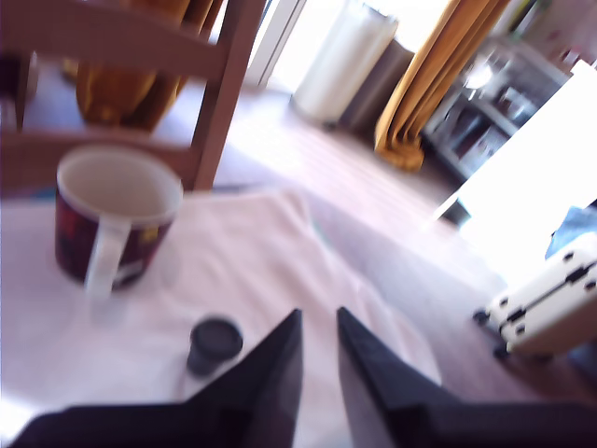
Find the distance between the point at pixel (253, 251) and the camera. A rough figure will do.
45 cm.
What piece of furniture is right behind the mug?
A wooden chair
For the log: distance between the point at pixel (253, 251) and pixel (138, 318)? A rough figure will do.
15 cm.
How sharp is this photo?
It is blurry throughout, with soft edges on nearly everything.
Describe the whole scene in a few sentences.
A dark red and white mug and a small dark cylindrical object sit on a pale, pinkish surface, with a wooden chair behind them. Dark gripper fingers reach in from the bottom edge. In the tilted background are orange-yellow curtains, a white cylindrical object, shelves and a white case-like object with dark wheels on the floor.
